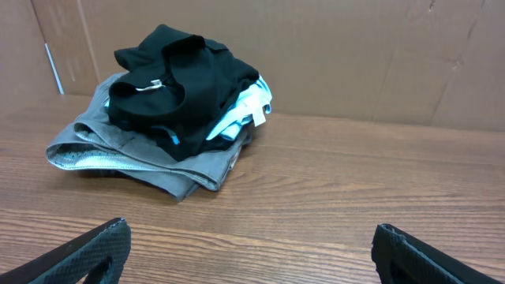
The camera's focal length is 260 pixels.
Prompt: Along the gripper's axis, how far is the fabric at (91,146) ahead of the jaws?
Response: 0.233 metres

Prompt: What lateral and vertical jog brings the TCP onto the line toward the dark cloth at (203,76)?
Response: left: 0.066 metres, up: 0.001 metres

Prompt: quick check: the light blue garment at (245,113) left or right of the tool tip
Response: left

